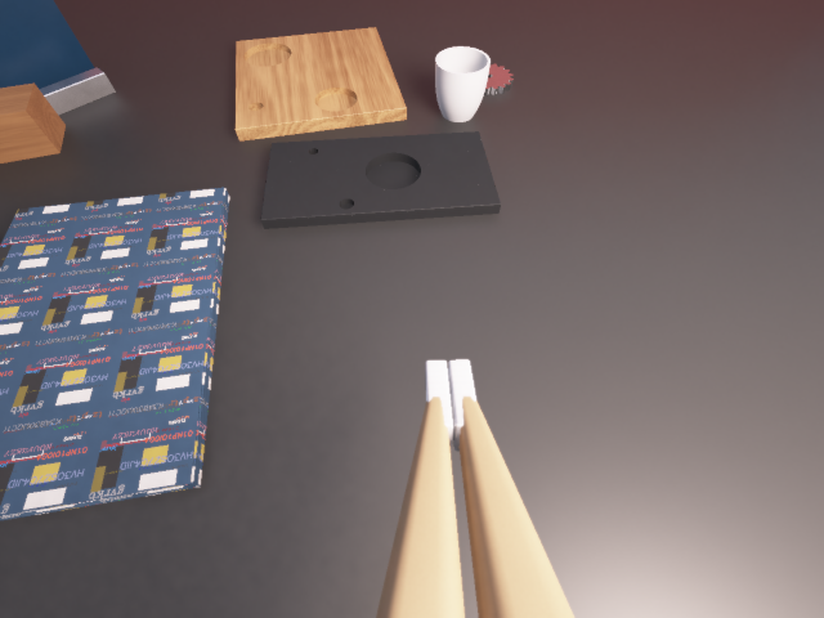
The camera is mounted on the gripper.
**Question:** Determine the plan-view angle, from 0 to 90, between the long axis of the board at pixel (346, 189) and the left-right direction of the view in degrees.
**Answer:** About 5 degrees

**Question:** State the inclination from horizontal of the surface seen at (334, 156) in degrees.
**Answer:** About 0 degrees

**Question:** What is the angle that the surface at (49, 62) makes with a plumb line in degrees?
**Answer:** About 0 degrees

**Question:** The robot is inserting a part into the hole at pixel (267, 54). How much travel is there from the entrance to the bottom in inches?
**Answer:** About 0.3 in

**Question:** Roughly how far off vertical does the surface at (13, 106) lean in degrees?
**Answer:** About 89 degrees

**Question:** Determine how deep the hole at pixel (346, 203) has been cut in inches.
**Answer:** About 0.2 in

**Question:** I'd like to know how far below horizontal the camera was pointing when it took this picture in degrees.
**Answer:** About 57 degrees

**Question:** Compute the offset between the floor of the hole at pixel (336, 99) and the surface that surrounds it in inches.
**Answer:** About 0.3 in

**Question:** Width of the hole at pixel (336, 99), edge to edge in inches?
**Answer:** About 1.7 in

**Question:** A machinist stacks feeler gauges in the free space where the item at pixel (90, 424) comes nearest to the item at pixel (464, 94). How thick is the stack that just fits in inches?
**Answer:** About 8.6 in

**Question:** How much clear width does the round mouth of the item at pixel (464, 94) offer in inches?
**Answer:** About 1.8 in

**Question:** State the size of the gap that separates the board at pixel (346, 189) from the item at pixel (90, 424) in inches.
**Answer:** About 1.2 in

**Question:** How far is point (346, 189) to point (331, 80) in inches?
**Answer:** About 6.7 in

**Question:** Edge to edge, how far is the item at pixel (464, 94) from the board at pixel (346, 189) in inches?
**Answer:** About 1.0 in

